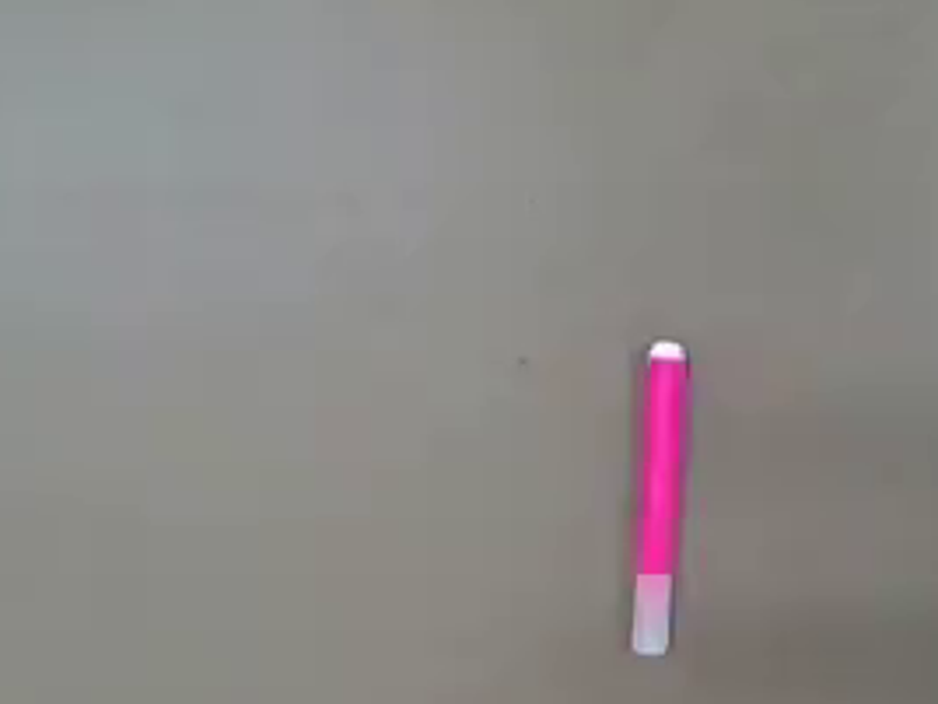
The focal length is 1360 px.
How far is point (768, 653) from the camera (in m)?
0.60
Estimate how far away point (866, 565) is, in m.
0.59
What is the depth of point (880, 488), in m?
0.58
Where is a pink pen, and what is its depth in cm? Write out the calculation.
Position in the image: (666, 362)
Endpoints: (650, 653), (670, 345)
Apparent size = sqrt((670 - 650)^2 + (653 - 345)^2) = 309 px
Real size ≈ 13.2 cm
Depth = focal length * real size / apparent size = 1360 * 13.2 / 309 = 58.1 cm
